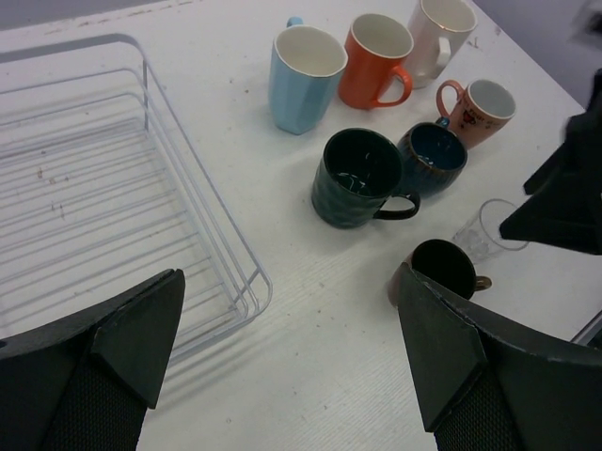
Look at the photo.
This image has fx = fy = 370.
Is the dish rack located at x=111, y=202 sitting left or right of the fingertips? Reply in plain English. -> The lateral correction needed for the dish rack located at x=111, y=202 is to the left.
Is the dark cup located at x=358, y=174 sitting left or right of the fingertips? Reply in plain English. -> The lateral correction needed for the dark cup located at x=358, y=174 is to the right.
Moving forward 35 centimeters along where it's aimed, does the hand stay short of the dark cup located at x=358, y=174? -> no
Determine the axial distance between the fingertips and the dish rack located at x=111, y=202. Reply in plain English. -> The remaining forward travel before the fingers are even with the dish rack located at x=111, y=202 is 206 millimeters.
